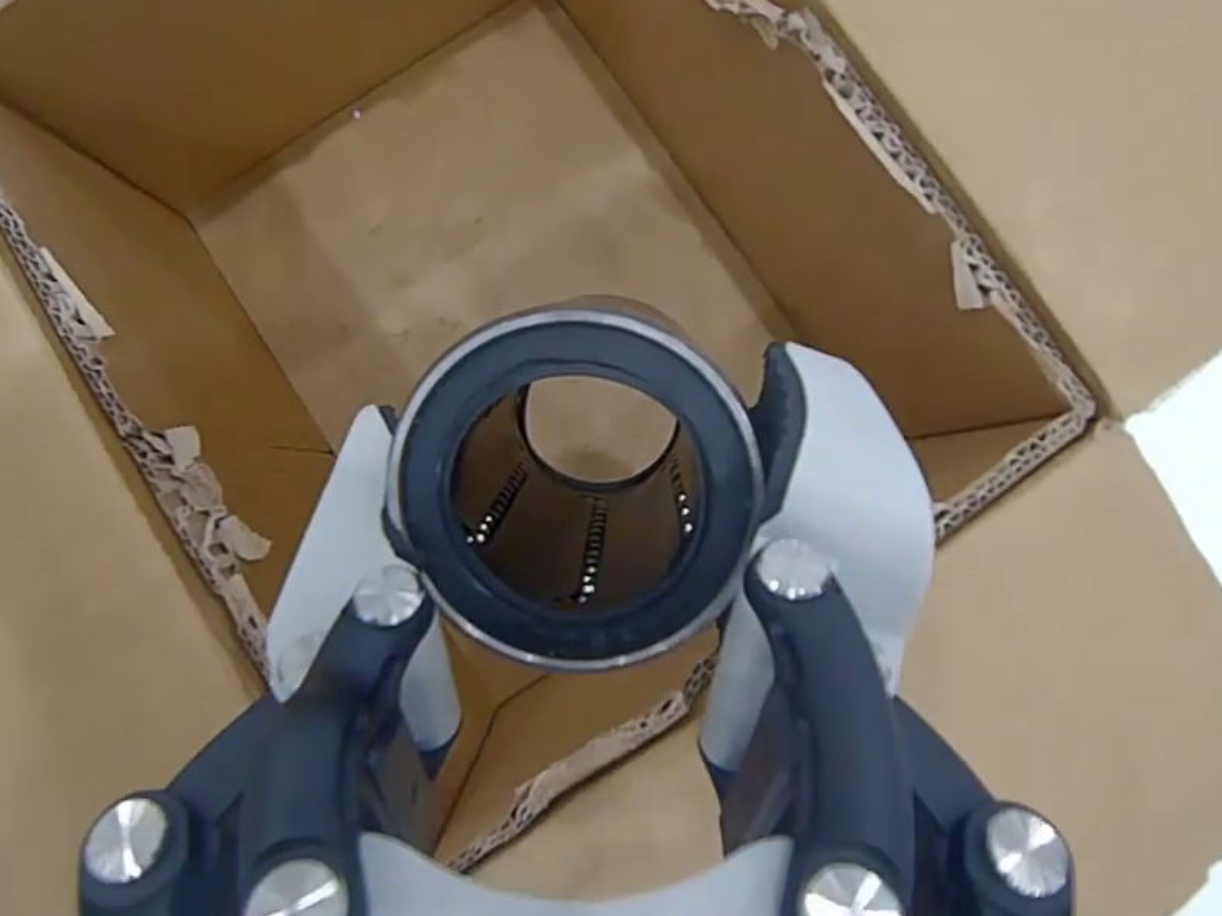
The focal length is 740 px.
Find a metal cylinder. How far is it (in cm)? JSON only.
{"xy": [601, 573], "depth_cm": 10.4}
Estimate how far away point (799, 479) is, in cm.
9.0
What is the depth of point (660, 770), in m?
0.192
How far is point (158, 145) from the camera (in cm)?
31.4
